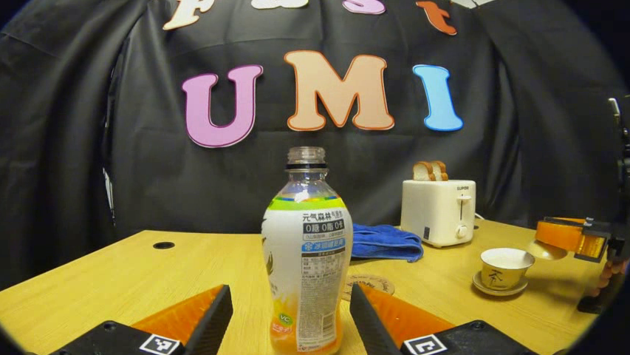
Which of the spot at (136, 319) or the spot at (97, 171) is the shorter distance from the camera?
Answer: spot at (136, 319)
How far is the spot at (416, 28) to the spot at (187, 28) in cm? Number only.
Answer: 100.7
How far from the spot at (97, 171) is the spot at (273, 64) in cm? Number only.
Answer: 73.7
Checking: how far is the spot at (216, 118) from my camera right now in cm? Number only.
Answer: 75.7
